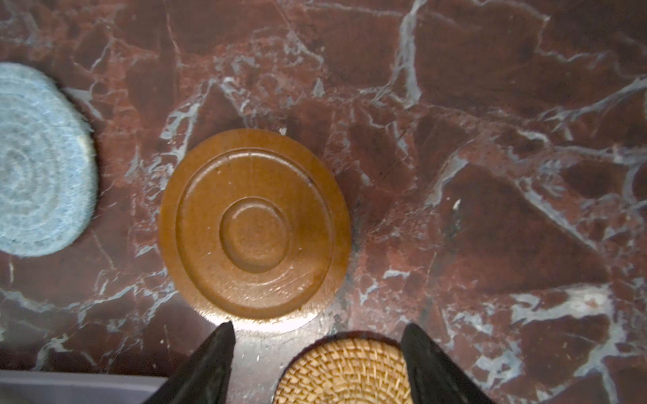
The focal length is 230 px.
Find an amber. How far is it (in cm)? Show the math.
Position in the image: (253, 223)
Edge pixels: (241, 326), (269, 131)
Apparent size = √((269 - 241)² + (326 - 131)²) = 197 px
Actual size ≈ 10.6 cm
Distance = focal length · actual size / apparent size = 230 · 10.6 / 197 = 12.4 cm
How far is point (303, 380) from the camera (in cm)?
14.1
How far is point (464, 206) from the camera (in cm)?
12.3
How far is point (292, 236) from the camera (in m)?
0.126
